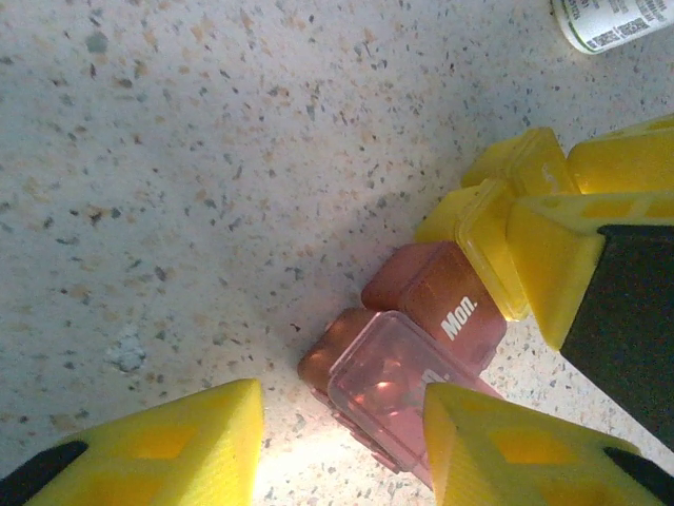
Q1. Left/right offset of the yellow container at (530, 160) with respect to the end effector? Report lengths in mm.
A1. About 60 millimeters to the right, I think.

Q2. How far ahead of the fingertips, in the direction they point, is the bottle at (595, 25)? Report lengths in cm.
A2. Approx. 12.9 centimeters.

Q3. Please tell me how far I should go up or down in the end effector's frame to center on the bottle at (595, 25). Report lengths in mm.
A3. Shift 80 millimeters up.

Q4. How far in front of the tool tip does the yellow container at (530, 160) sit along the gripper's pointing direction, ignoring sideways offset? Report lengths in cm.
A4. Approx. 6.4 centimeters.

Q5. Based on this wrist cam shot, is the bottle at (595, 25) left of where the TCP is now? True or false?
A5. False.

